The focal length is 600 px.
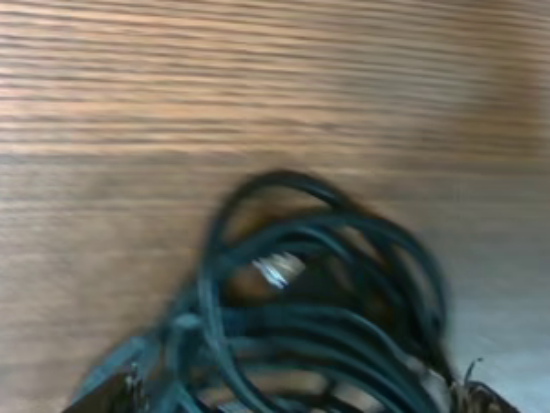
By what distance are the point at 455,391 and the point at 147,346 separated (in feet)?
0.398

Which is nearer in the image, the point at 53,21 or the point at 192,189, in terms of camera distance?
the point at 53,21

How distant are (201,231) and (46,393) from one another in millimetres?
70

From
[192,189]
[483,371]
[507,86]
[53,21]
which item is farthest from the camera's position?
[483,371]

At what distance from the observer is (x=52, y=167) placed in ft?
0.576

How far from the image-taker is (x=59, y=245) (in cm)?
18.1

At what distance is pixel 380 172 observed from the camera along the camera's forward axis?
204 millimetres

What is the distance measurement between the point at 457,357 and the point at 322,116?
0.367ft

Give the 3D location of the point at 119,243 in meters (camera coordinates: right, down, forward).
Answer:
(-0.048, 0.011, 0.186)

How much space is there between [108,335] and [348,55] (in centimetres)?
11.8

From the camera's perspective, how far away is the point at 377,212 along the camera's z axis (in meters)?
0.207

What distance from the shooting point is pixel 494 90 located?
20.9 cm

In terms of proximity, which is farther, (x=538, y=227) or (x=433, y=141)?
(x=538, y=227)

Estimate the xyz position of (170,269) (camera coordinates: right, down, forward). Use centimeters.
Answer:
(-3.3, 2.0, 19.2)

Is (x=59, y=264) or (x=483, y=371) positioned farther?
(x=483, y=371)

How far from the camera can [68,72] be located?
6.73 inches

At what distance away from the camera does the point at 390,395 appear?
0.210 metres

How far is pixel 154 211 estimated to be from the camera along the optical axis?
186mm

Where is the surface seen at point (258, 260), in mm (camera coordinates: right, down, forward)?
(-5, 18, 196)

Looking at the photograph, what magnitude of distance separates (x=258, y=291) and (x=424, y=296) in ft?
0.212

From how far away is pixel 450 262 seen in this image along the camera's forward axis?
0.220 metres

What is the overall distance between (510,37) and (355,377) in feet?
0.434

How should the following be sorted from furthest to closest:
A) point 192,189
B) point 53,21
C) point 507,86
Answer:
point 507,86 > point 192,189 > point 53,21
